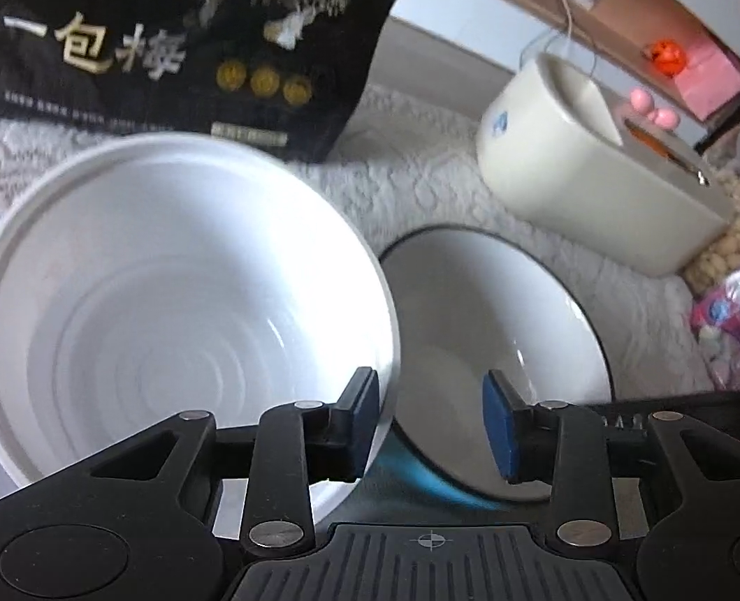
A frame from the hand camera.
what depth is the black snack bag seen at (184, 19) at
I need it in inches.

9.1 inches

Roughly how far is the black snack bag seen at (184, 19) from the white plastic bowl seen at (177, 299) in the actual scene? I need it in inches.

5.9 inches

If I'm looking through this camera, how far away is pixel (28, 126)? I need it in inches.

9.9 inches

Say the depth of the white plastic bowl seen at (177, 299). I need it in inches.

7.5 inches

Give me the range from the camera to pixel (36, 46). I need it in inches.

8.5 inches

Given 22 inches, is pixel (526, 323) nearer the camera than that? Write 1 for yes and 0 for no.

1

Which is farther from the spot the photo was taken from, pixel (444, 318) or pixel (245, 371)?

Pixel (444, 318)

